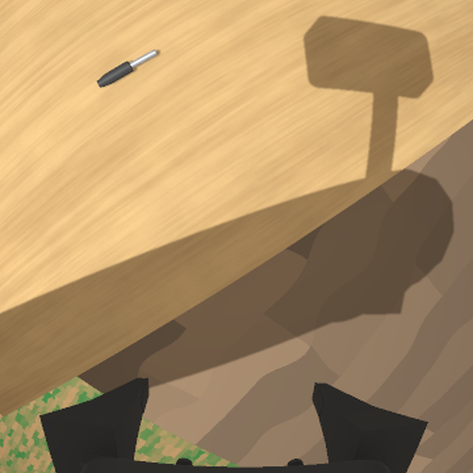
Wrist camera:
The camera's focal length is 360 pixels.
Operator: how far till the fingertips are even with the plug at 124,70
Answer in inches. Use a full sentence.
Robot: Measured along the approach axis, the fingertips are short of the plug at 124,70 by 2.8 in.
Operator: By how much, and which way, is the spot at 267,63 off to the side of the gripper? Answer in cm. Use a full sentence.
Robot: The sideways correction needed to align the end effector with the spot at 267,63 is 2.4 cm to the right.
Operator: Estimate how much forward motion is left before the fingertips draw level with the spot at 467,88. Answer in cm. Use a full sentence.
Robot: The approach depth from the fingertips to the spot at 467,88 is about 8.0 cm.
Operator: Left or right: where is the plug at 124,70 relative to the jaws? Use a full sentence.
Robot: For alignment with the plug at 124,70, the direction of travel is left.
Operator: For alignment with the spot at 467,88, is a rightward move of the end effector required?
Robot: yep
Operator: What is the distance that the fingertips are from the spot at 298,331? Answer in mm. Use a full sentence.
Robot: Distance from the claw tips to the spot at 298,331 is estimated at 96 mm.
